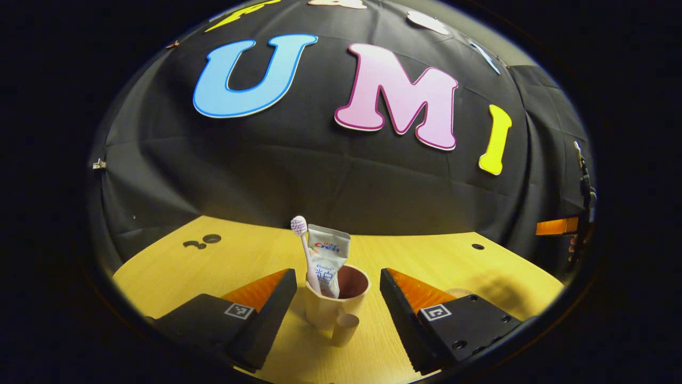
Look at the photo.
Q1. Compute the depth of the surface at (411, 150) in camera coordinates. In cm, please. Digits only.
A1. 40.0

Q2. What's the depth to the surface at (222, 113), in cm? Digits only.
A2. 30.1

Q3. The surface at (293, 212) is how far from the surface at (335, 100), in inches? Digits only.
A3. 13.5

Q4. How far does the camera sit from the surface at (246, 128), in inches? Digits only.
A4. 13.4

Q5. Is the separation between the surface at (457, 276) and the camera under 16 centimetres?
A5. no

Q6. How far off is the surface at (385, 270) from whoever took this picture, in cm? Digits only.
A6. 13.2

